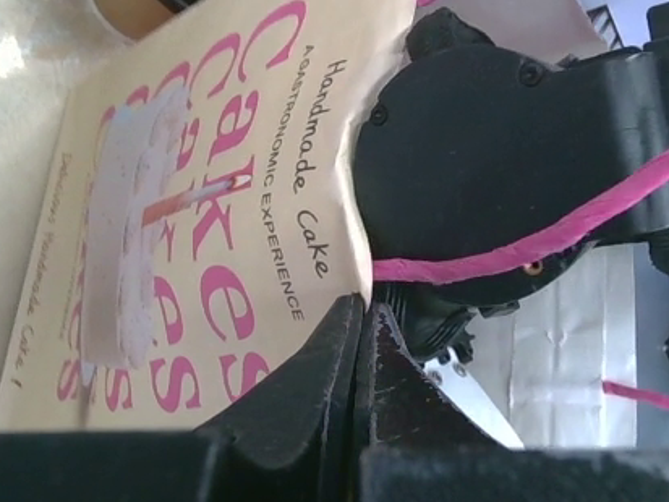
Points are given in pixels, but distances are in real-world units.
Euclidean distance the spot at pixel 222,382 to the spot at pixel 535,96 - 4.1 inches
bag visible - 1
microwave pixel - No microwave in this image
